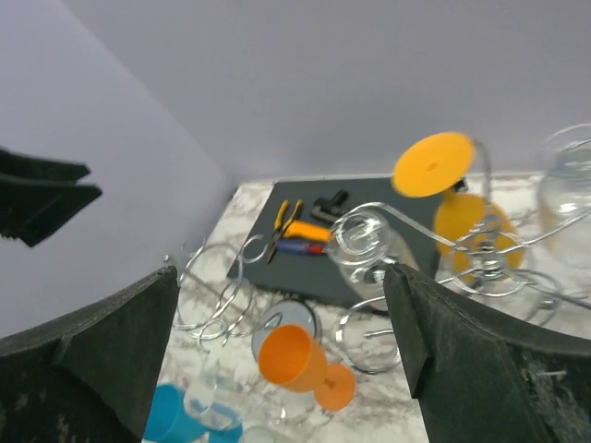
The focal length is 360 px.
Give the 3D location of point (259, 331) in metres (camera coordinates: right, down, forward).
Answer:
(-0.077, 0.215, 0.723)

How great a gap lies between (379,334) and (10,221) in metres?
0.531

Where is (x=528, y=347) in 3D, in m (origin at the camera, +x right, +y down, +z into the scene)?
(0.039, 0.021, 0.061)

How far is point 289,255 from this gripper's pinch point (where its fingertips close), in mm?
622

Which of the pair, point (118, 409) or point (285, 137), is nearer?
point (118, 409)

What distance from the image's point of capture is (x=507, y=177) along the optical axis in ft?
2.204

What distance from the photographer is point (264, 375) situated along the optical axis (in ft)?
1.608

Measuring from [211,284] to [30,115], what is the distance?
528mm

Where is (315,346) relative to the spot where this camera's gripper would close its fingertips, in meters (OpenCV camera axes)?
(0.029, 0.147, 0.341)

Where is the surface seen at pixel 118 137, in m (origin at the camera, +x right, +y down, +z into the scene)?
(-0.437, -0.210, 0.874)

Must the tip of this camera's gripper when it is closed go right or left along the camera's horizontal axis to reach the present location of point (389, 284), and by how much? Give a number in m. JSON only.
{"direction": "right", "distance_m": 0.044}

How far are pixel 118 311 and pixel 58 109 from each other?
0.863 metres

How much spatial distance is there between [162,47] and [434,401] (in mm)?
877

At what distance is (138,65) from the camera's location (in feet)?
2.856

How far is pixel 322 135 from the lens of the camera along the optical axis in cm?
81.6

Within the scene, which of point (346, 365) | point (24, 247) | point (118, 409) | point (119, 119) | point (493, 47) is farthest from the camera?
point (119, 119)

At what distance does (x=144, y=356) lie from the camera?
0.115 m

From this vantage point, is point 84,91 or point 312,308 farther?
point 84,91

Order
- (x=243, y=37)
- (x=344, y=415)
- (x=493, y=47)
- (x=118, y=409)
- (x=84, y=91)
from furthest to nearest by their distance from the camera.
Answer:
1. (x=84, y=91)
2. (x=243, y=37)
3. (x=344, y=415)
4. (x=493, y=47)
5. (x=118, y=409)

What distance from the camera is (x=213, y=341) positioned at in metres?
0.791

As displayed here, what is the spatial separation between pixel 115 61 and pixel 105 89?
7.6cm

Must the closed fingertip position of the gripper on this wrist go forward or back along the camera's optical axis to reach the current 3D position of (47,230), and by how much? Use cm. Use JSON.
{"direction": "forward", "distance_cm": 21.7}

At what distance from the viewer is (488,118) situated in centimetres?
61.3

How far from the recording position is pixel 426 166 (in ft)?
1.098

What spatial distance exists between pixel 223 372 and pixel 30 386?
721 mm

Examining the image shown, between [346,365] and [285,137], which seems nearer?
[346,365]

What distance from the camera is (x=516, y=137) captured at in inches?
24.44
